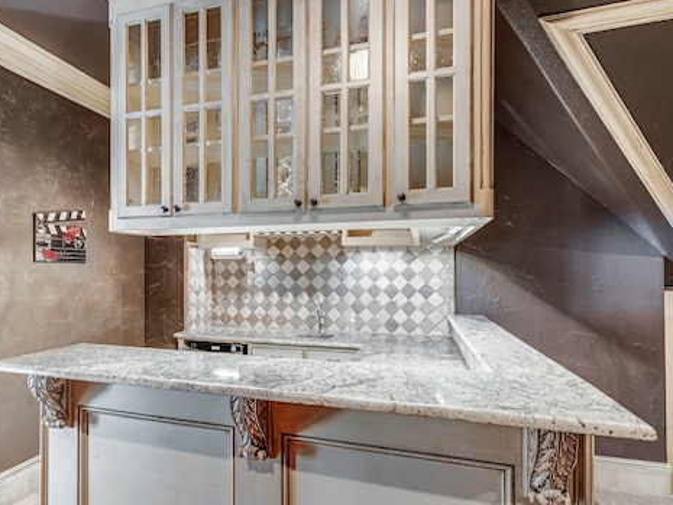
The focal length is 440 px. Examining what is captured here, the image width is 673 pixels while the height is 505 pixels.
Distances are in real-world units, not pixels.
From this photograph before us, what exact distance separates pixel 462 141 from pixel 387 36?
1.67ft

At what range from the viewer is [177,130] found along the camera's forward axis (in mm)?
1955

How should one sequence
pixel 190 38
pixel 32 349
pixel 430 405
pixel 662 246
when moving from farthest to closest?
pixel 662 246, pixel 32 349, pixel 190 38, pixel 430 405

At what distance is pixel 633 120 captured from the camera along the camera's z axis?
2215 mm

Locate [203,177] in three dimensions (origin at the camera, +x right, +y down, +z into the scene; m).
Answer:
(-0.60, -0.34, 1.93)

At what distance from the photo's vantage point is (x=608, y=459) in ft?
10.7

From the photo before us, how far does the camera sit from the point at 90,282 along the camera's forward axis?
127 inches

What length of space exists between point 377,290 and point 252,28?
7.52ft

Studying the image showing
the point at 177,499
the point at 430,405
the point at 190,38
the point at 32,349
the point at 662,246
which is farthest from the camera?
the point at 662,246

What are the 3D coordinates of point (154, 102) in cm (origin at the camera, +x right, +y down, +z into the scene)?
(-86, -71, 201)

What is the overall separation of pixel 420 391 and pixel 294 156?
1.07 m

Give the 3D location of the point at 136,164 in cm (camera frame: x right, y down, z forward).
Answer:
(-97, -43, 204)

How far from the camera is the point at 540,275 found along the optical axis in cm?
342

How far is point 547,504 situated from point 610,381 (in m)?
2.54

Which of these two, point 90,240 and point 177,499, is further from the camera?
point 90,240

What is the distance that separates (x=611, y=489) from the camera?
10.5 feet

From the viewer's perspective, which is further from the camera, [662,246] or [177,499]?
[662,246]

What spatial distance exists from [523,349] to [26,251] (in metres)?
2.97

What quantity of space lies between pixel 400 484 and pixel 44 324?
265 centimetres

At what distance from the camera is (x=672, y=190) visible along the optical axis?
8.42 feet

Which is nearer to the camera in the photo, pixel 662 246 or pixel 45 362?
pixel 45 362

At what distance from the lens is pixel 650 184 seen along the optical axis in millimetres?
2582

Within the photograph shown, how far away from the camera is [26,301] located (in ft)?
8.79
